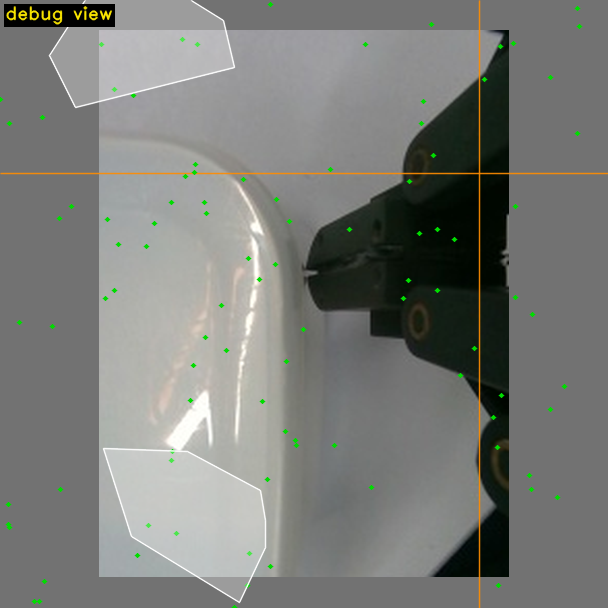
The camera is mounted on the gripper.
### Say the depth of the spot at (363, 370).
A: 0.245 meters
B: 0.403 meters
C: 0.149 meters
C

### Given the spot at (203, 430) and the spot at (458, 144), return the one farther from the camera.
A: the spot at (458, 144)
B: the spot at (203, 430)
B

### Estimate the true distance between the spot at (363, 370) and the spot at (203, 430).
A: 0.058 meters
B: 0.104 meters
A

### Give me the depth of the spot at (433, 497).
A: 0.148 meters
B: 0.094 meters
A

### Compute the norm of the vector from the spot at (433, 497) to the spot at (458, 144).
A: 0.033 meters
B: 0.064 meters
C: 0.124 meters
C

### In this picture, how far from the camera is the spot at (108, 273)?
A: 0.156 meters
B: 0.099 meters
A

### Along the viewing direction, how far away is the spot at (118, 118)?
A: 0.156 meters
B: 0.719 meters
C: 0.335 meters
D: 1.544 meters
A

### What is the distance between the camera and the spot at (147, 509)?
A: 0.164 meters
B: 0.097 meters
A

